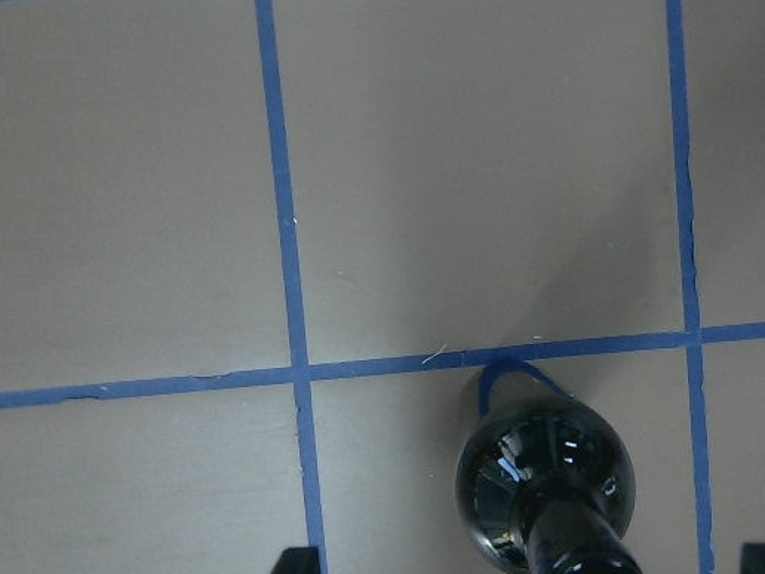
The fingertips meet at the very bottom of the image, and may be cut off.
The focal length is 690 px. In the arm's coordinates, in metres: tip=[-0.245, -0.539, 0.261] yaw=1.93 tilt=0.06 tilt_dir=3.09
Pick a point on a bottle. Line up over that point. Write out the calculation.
Bottle: at (546, 470)
Going straight down, the gripper lands at: (498, 452)
Gap right in the image ≈ 0.017 m
Gap up in the image ≈ -0.004 m
Image right, in the arm's axes = (cos(yaw), sin(yaw)) = (cos(1.93), sin(1.93)) = (-0.352, 0.936)
Image up, in the arm's axes = (-sin(yaw), cos(yaw)) = (-0.936, -0.352)
Move = gap right · image right + gap up · image up = 0.017 · (-0.352, 0.936) + (-0.004) · (-0.936, -0.352) = (-0.002, 0.017) m
Target = tip + move = (-0.245, -0.539) + (-0.002, 0.017) = (-0.247, -0.522) m
Distance to move = √((-0.002)² + 0.017²) = 0.017 m
Lined up already (within 0.02 m)? 0.017 < 0.02, so yes
